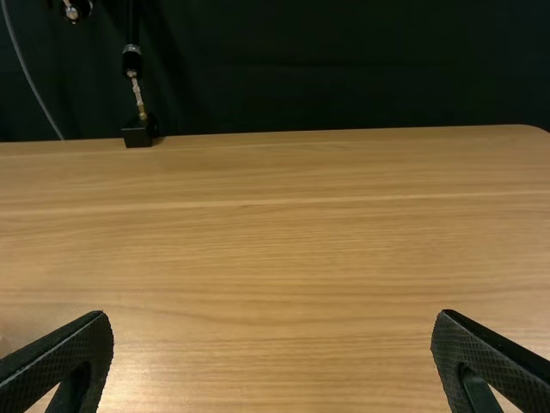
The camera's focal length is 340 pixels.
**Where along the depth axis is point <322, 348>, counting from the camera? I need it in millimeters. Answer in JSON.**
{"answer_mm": 250}

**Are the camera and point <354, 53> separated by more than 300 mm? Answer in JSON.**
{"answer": true}

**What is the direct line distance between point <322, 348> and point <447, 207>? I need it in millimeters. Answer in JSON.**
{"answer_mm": 251}

